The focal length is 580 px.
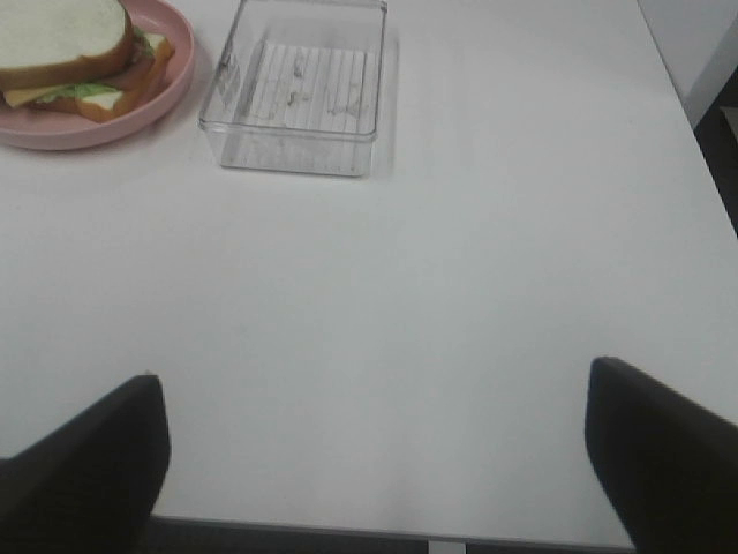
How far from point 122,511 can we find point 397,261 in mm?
326

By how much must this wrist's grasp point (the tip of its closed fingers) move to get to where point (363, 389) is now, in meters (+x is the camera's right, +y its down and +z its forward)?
(-0.003, 0.051, 0.237)

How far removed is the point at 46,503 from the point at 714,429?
3.79 inches

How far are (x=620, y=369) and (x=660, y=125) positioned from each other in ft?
1.587

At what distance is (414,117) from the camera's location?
1.671 feet

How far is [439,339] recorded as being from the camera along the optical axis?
381 mm

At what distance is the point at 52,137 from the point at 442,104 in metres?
0.319

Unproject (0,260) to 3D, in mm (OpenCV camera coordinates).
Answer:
(-252, 3, 398)

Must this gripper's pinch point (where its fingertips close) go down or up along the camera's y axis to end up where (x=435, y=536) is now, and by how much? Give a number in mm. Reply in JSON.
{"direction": "down", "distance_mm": 120}

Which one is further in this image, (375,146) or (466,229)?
(375,146)

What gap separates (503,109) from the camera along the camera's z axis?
0.523m

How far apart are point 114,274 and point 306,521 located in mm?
209

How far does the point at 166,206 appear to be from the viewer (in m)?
0.434

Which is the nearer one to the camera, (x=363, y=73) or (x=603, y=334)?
(x=603, y=334)

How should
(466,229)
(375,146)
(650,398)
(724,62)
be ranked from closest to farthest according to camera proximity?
(650,398) → (466,229) → (375,146) → (724,62)

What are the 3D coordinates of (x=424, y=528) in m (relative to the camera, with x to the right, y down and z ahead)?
(0.030, 0.147, 0.315)

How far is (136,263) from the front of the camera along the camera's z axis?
0.403 metres

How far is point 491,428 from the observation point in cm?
34.8

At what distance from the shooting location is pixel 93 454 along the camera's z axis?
0.091 metres

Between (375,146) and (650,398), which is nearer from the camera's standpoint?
(650,398)

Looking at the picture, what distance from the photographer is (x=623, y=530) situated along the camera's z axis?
32.0cm

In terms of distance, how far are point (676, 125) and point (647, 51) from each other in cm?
10.9

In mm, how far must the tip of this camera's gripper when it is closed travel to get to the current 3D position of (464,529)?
233

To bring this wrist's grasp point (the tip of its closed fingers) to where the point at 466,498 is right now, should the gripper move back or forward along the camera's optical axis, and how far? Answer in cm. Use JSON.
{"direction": "forward", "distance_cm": 20.4}

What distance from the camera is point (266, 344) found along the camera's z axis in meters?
0.372

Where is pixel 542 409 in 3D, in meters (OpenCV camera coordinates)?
(0.107, 0.094, 0.358)

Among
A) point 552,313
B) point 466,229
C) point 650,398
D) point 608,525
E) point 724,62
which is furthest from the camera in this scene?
point 724,62
